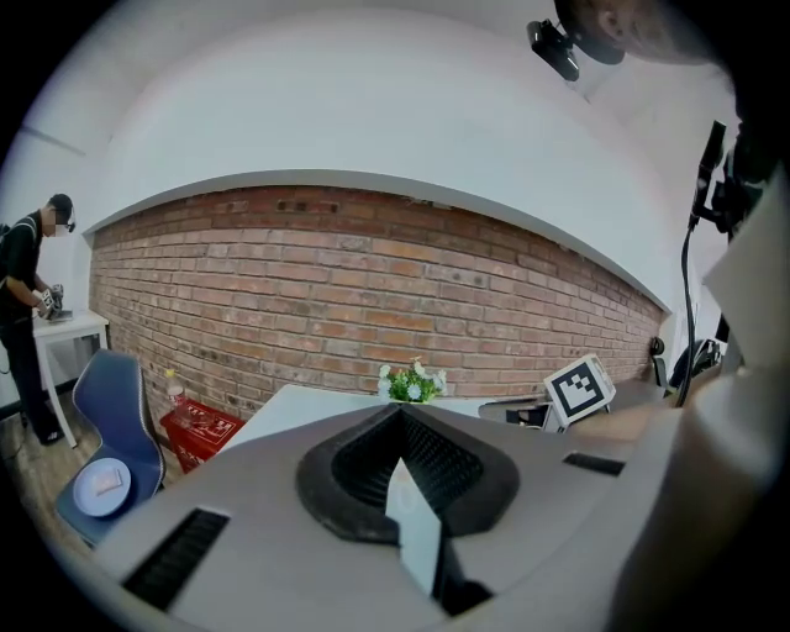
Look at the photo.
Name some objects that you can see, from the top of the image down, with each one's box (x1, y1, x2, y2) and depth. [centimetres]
- white flower plant: [378, 357, 447, 404]; 44.6 cm
- white table: [220, 385, 495, 452]; 47.5 cm

